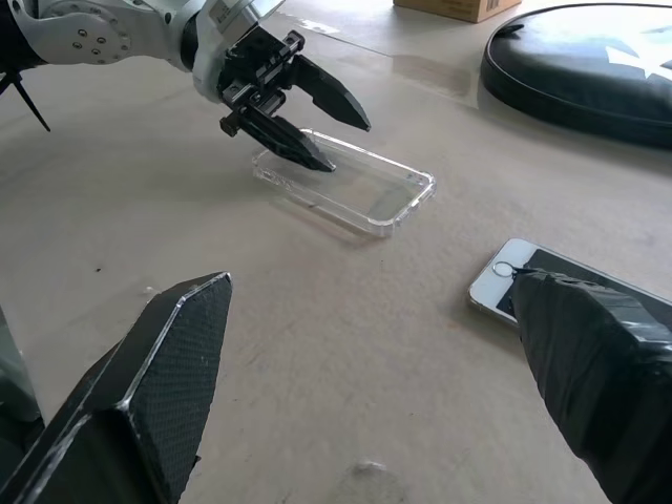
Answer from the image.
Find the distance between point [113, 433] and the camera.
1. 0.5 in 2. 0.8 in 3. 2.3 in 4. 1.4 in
3. 2.3 in

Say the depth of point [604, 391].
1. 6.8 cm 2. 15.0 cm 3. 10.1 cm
1. 6.8 cm

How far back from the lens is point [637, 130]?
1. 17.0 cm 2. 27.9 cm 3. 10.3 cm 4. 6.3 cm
2. 27.9 cm

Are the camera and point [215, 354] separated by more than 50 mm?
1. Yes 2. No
1. Yes

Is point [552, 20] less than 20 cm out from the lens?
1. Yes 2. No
2. No

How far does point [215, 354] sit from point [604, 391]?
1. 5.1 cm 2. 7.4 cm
2. 7.4 cm

